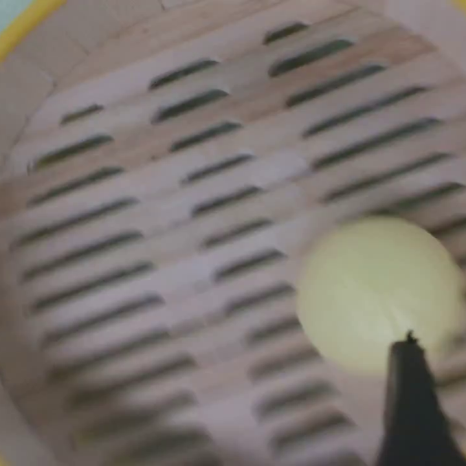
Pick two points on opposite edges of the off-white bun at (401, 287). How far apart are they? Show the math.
True span: about 5.7 cm
Edges: (299, 319), (460, 270)
Span in the image = sqrt((460 - 299)^2 + (319 - 270)^2) = 168 px
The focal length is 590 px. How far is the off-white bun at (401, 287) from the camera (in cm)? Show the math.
Depth = focal length * true span / span in the image = 590 * 5.7 / 168 = 20.0 cm
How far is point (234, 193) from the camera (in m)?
0.235
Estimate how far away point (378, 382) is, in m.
0.216
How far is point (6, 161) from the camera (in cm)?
23.1
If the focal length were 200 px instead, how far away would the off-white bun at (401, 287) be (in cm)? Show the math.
Depth = focal length * true span / span in the image = 200 * 5.7 / 168 = 6.8 cm
